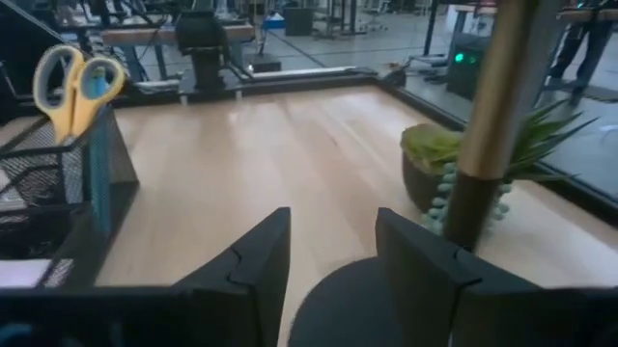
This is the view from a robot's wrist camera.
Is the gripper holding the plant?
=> No, it isn't.
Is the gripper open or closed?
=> The gripper is open.
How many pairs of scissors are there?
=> There is one pair of scissors.
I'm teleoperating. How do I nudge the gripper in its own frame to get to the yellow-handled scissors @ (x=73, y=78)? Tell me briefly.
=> 240 millimetres to the left, 37 millimetres up and 217 millimetres forward in the hand's frame.
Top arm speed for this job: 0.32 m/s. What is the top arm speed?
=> 0.32 m/s
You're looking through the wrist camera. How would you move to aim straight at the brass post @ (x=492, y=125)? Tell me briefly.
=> Approximately 47 millimetres to the right and 36 millimetres up.
